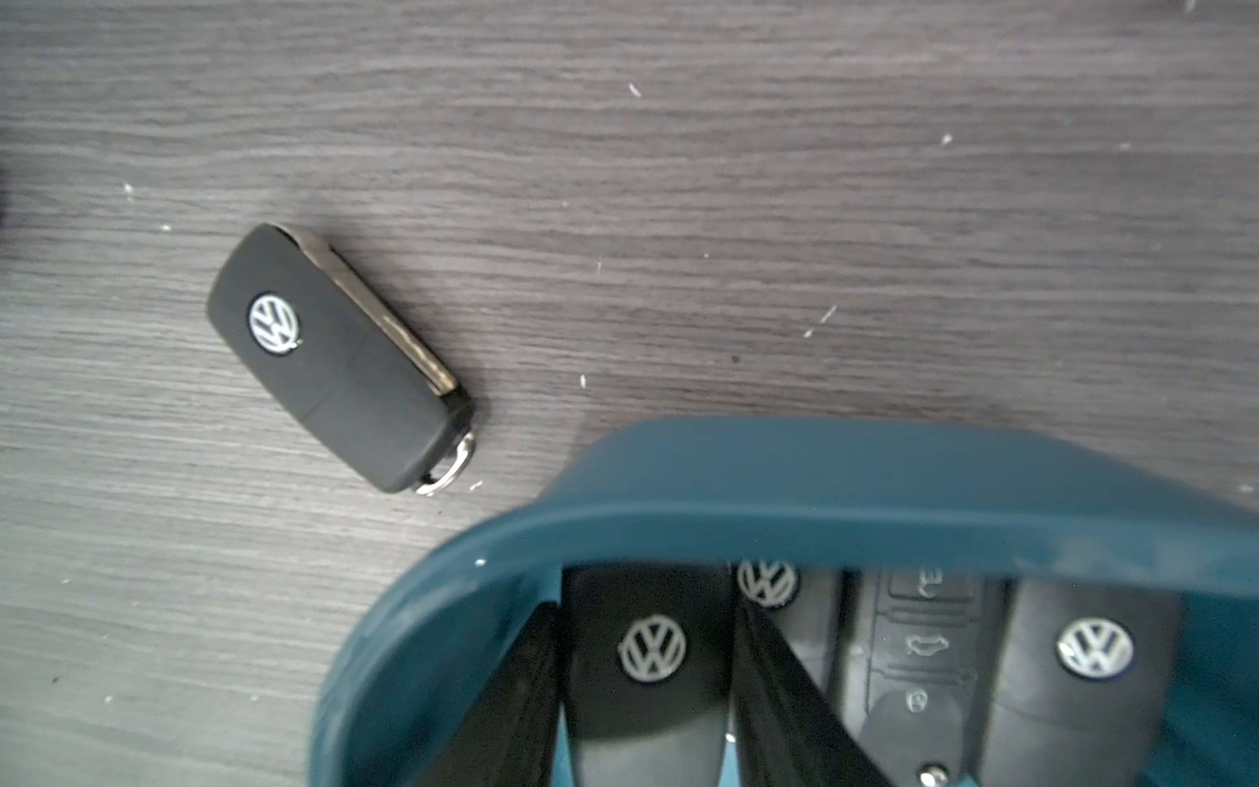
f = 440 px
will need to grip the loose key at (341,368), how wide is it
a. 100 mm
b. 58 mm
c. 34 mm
c. 34 mm
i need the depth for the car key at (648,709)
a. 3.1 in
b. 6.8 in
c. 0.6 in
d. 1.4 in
a. 3.1 in
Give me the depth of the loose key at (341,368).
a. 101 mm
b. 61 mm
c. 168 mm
a. 101 mm
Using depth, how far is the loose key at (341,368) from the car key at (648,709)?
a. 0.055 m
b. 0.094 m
b. 0.094 m
